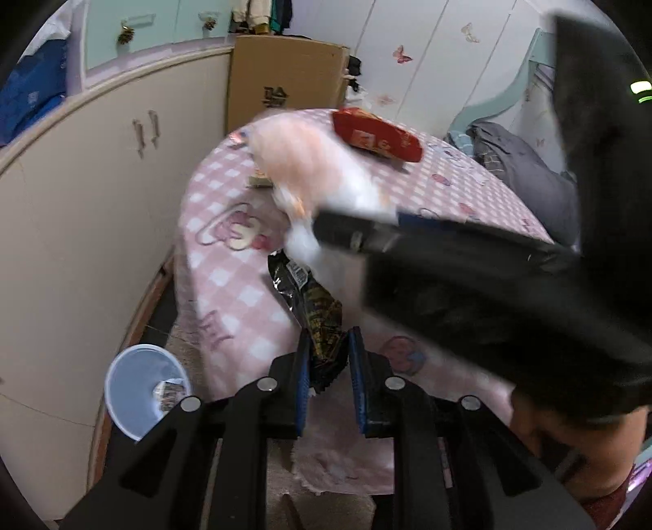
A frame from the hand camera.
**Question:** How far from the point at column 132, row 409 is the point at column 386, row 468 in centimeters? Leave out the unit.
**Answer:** 72.2

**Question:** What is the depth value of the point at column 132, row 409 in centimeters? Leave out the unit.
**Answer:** 45.4

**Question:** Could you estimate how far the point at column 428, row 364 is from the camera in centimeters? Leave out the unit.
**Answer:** 14.6

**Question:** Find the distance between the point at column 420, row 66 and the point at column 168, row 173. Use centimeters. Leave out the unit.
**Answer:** 154.3

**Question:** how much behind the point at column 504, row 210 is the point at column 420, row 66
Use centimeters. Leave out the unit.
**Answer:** 77.3

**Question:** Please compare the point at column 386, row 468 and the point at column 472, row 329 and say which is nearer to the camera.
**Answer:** point at column 472, row 329

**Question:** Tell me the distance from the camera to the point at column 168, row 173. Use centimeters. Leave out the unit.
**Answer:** 69.6

